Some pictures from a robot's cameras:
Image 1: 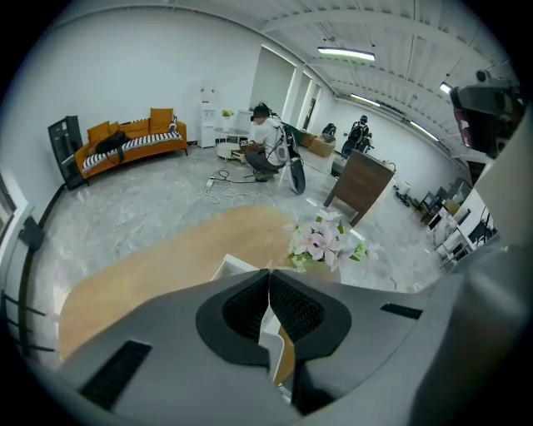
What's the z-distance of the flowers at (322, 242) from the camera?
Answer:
0.258 m
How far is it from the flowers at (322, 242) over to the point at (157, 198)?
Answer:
1.480 m
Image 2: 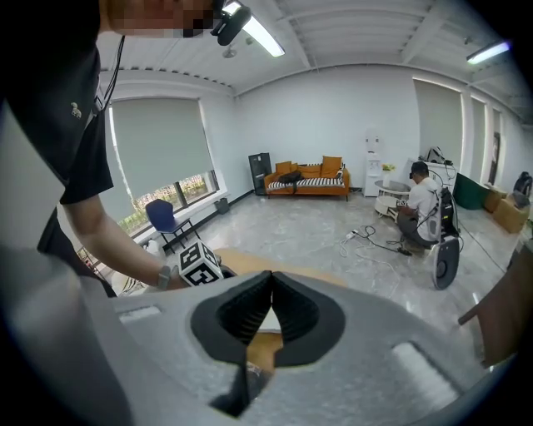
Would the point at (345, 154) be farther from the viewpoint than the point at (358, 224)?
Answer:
Yes
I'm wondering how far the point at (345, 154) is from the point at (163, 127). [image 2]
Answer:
3.607 m
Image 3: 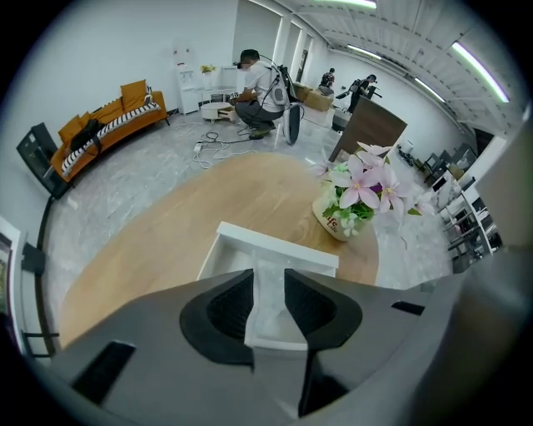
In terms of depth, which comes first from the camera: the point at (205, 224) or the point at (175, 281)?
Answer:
The point at (175, 281)
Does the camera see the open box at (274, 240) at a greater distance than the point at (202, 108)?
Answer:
No
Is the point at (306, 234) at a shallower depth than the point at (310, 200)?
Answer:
Yes
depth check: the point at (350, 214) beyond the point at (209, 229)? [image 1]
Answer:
Yes
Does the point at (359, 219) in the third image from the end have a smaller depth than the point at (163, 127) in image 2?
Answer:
Yes
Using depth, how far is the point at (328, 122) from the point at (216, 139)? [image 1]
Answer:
5.800 m
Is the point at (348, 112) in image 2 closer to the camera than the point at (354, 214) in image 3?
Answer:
No
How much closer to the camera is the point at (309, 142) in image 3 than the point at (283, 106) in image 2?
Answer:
0.873 m
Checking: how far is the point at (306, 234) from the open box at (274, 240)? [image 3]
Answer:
0.125 m
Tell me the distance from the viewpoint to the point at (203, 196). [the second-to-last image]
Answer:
2.710 m
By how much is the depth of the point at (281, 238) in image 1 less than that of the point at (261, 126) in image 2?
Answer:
2.414 m
